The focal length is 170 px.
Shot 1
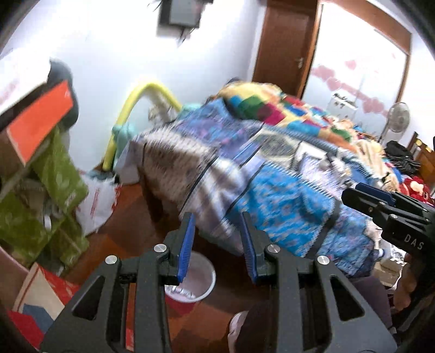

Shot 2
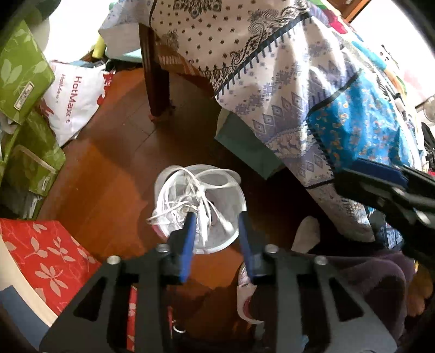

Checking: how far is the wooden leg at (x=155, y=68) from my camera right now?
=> 32 centimetres.
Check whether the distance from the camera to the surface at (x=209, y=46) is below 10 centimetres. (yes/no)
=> No.
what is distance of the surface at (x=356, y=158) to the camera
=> 18 centimetres.
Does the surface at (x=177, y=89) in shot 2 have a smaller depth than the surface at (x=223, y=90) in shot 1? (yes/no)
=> Yes.
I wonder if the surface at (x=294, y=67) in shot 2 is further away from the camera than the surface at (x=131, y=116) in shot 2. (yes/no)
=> No.
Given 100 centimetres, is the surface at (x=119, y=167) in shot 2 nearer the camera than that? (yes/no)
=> Yes.
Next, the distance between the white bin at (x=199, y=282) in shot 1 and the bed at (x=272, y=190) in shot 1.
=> 48 centimetres.
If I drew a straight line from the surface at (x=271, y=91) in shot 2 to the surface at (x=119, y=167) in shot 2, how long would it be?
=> 49 centimetres.
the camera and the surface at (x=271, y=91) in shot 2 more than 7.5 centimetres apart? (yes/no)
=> Yes.
